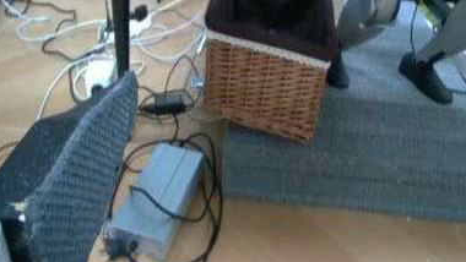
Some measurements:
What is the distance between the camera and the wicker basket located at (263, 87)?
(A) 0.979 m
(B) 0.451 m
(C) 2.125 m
(A)

